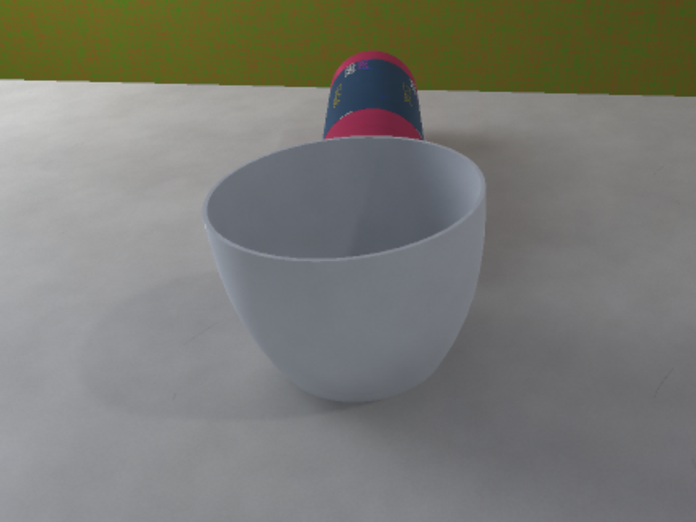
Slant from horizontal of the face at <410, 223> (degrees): 78°
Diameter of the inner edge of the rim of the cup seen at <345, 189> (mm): 83 millimetres
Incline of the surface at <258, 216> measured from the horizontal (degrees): 84°
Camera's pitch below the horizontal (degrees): 30°
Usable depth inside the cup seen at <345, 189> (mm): 58 millimetres
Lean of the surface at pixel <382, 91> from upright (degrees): 75°
